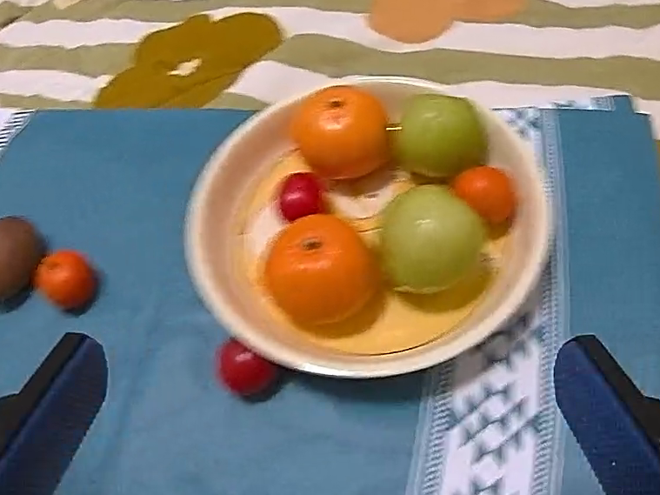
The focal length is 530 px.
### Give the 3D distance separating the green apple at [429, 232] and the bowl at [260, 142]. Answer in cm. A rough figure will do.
Straight line: 14 cm.

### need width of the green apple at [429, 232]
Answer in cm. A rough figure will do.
roughly 5 cm

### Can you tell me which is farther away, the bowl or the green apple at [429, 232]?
It's the bowl.

